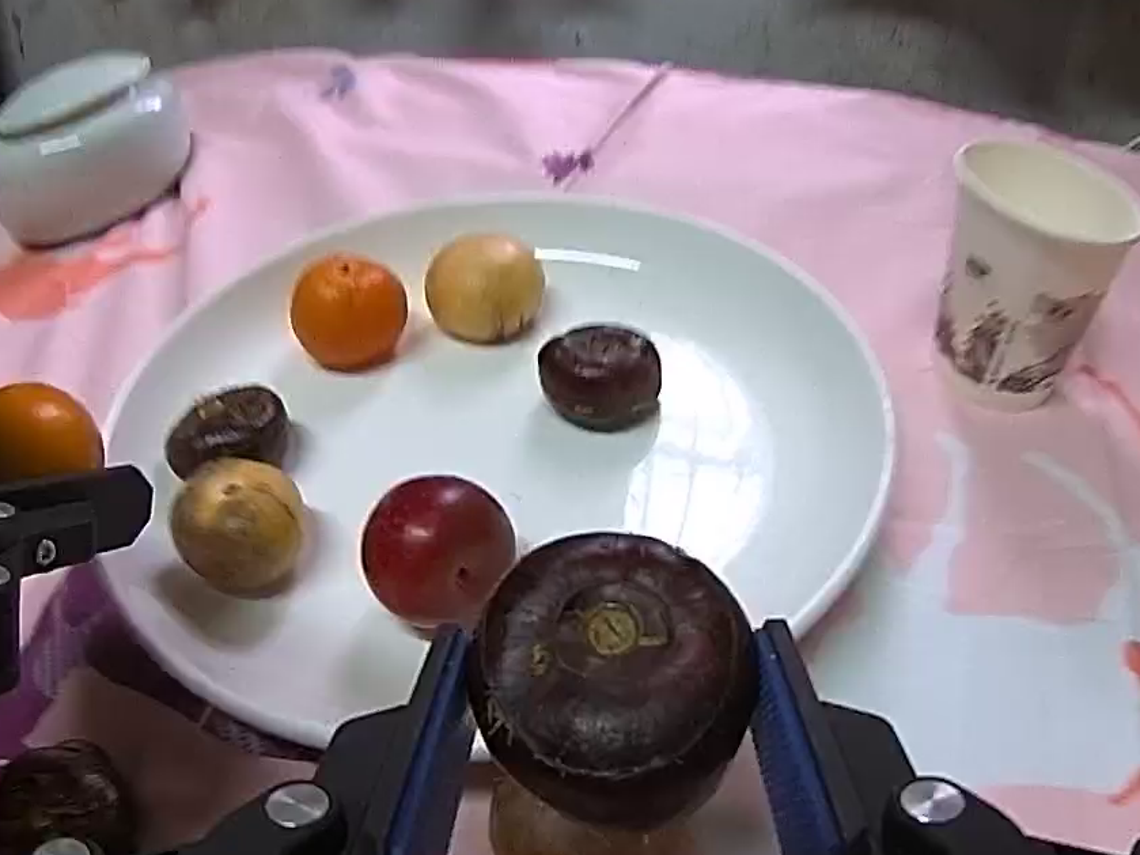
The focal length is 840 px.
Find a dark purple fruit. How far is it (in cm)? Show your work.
Position in the image: (617, 665)
Edges: (485, 614), (739, 741)
Span in pixels = sqrt((739 - 485)^2 + (741 - 614)^2) = 284 px
Real span ≈ 3.9 cm
Depth = focal length * real span / span in pixels = 840 * 3.9 / 284 = 11.5 cm
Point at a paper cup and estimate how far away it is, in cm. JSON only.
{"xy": [1071, 242], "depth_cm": 23.0}
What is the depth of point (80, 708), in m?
0.198
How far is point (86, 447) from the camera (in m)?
0.163
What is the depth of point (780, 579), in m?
0.220
